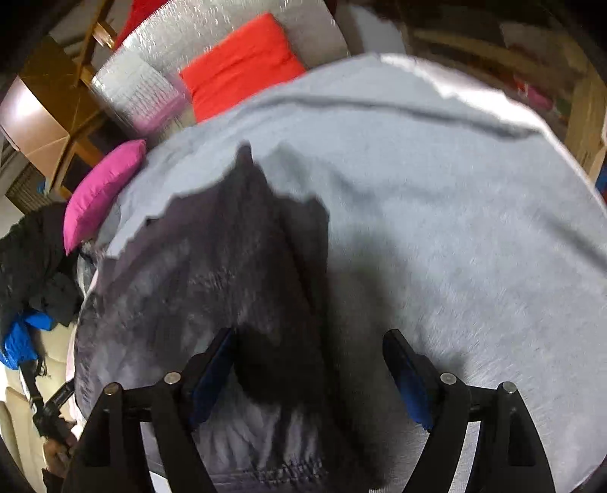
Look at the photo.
How much distance separates the camera from the spot at [232, 445]? -> ~8.0cm
From this vantage point, how far off is the spot at [323, 439]? -> ~7.7cm
Give me the range from the camera to the spot at [335, 198]. -> ~18.1cm
